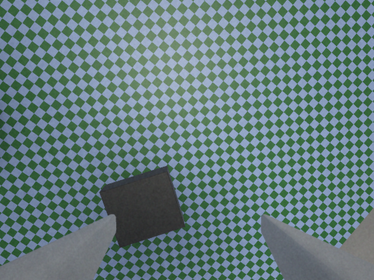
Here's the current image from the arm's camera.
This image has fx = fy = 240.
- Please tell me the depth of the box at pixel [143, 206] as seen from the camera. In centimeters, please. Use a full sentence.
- From the viewpoint of this photo, the box at pixel [143, 206] is 23.8 cm away.
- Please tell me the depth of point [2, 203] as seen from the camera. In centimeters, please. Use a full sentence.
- From the viewpoint of this photo, point [2, 203] is 25.3 cm away.
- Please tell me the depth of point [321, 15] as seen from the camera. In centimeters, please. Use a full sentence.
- From the viewpoint of this photo, point [321, 15] is 26.2 cm away.
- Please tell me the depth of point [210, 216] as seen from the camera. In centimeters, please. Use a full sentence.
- From the viewpoint of this photo, point [210, 216] is 27.4 cm away.
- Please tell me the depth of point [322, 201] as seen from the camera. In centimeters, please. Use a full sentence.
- From the viewpoint of this photo, point [322, 201] is 28.4 cm away.
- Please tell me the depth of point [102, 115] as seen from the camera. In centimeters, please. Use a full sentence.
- From the viewpoint of this photo, point [102, 115] is 25.3 cm away.
